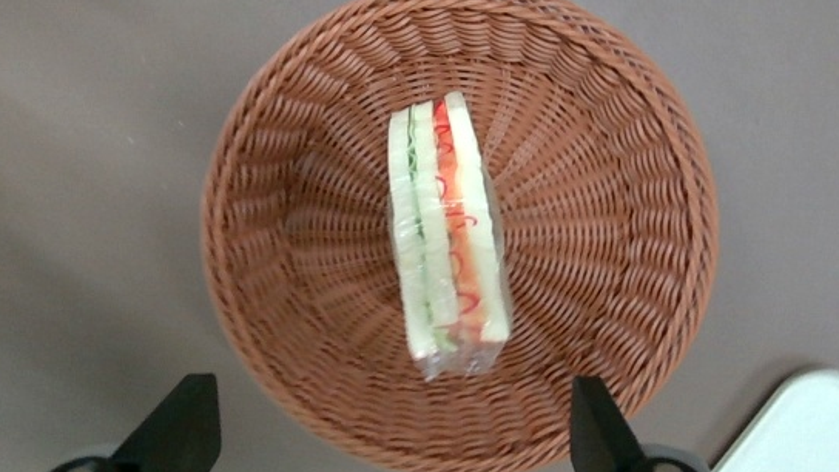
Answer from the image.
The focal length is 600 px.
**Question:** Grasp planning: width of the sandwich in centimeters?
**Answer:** 5.3 cm.

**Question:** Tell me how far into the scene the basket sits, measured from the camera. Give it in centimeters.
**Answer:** 37.1 cm.

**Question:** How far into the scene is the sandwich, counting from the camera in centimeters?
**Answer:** 29.0 cm.

